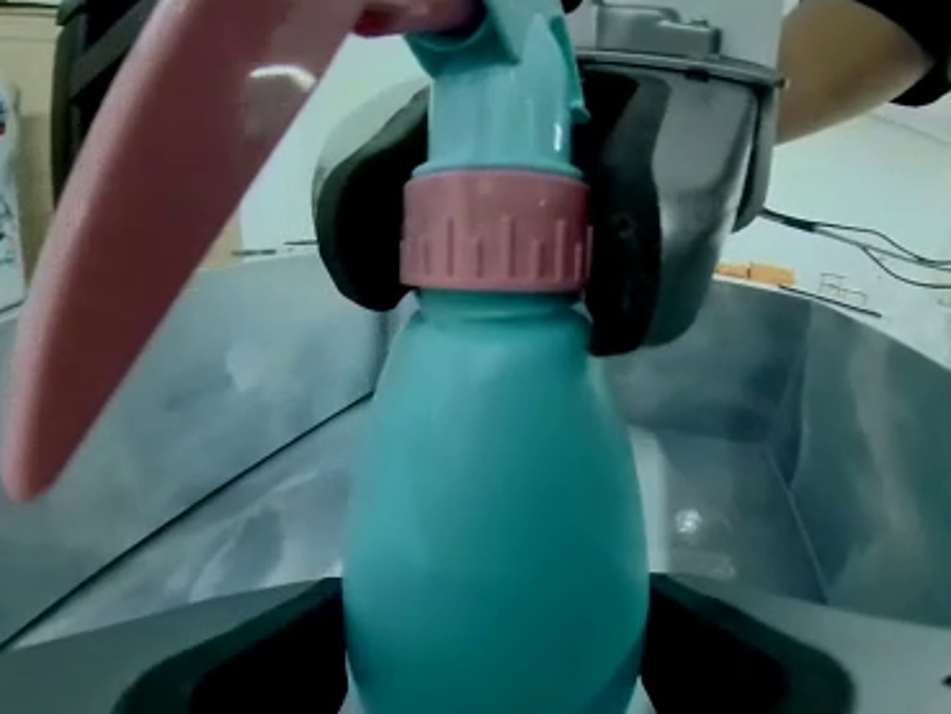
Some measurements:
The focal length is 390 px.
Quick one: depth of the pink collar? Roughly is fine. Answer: Around 4 cm.
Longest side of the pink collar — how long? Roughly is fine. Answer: Best guess, 2 cm.
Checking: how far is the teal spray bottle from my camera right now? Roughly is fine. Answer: Around 4 cm.
